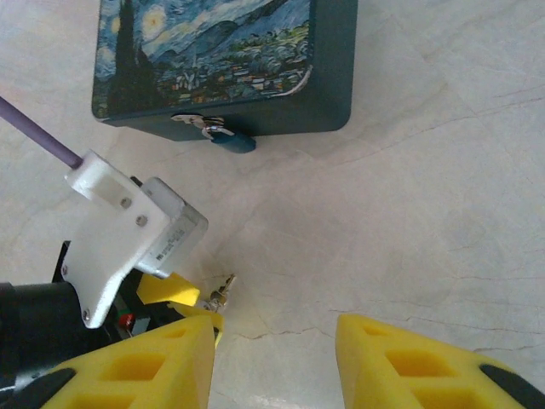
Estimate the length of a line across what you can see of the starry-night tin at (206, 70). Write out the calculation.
Actual size ≈ 18.5 cm
Edge pixels: (94, 70), (353, 70)
Apparent size = 353 - 94 = 259 px
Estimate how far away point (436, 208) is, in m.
0.19
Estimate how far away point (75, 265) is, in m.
0.18
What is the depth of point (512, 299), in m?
0.17
